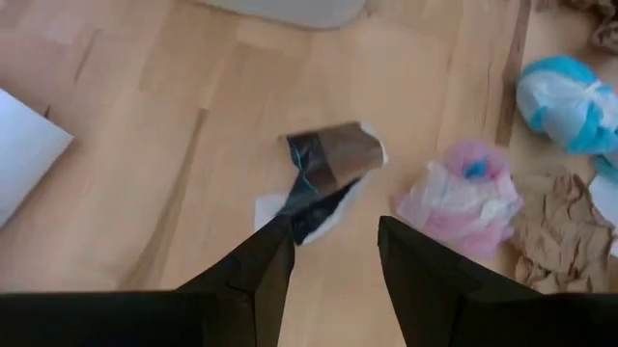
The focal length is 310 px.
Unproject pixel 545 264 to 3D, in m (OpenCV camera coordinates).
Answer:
(0.123, 0.046, 0.163)

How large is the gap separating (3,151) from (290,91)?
0.138 m

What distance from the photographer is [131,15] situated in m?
0.185

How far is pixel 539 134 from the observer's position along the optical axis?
190 mm

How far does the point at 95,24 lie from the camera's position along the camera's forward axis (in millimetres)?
182

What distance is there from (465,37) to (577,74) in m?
0.066

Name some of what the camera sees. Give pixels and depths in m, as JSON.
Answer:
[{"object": "dark wrapper", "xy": [328, 166], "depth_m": 0.145}]

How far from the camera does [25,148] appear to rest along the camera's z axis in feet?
0.465

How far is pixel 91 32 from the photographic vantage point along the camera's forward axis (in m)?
0.181

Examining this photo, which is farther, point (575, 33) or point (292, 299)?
point (575, 33)

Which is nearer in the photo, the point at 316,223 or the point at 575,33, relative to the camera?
the point at 316,223

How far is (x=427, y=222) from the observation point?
15.4 centimetres

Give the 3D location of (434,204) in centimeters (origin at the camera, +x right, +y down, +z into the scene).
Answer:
(5.9, 1.4, 15.0)

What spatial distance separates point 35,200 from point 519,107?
0.885 ft

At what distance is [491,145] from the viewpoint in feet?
0.614

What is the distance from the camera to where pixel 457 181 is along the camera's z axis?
0.145 metres

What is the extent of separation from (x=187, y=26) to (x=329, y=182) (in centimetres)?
13.2

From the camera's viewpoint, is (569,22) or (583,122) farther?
(569,22)
